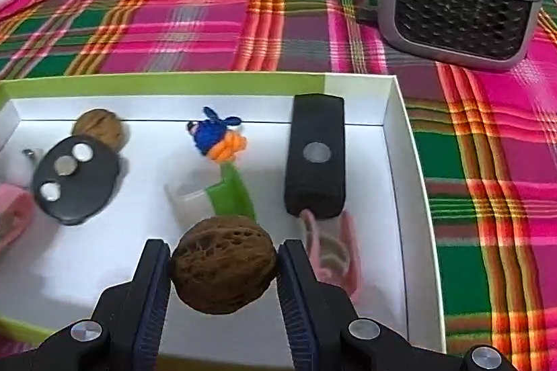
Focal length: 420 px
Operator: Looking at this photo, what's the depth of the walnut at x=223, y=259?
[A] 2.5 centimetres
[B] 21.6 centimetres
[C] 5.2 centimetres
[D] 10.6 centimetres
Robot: D
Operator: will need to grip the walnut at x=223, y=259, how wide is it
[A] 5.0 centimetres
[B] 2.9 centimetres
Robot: B
